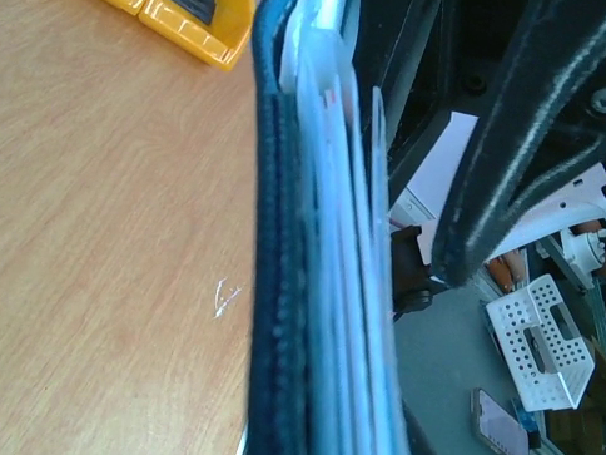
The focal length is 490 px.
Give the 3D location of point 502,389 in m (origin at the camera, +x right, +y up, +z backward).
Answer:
(0.339, -0.275, -0.806)

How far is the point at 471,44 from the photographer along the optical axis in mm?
115

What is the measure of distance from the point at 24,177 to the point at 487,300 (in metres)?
0.788

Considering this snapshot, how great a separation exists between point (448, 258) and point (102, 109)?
477 mm

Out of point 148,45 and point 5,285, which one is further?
point 148,45

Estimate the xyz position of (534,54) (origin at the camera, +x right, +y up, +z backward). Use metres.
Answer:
(0.039, 0.029, -0.080)

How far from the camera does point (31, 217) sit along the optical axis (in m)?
0.402

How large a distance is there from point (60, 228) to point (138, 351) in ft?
0.391

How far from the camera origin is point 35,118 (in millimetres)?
437

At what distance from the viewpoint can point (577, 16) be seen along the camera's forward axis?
7.9 centimetres

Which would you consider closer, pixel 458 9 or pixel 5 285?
pixel 458 9

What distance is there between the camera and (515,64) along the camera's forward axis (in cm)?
8.0

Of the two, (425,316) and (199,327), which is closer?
(199,327)

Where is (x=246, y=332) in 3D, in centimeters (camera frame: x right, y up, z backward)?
(-5.7, -10.7, -50.3)

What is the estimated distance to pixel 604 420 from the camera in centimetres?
284.9

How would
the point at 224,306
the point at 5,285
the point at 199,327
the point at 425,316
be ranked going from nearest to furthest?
the point at 5,285 → the point at 199,327 → the point at 224,306 → the point at 425,316

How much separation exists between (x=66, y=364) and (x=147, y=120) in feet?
0.852

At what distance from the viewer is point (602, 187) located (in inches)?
15.67

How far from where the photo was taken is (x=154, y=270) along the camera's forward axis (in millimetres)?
458

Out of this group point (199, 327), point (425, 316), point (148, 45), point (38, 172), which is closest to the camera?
point (38, 172)

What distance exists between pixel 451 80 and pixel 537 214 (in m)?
0.365

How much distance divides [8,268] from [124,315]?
0.093m

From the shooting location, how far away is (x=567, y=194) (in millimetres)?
419
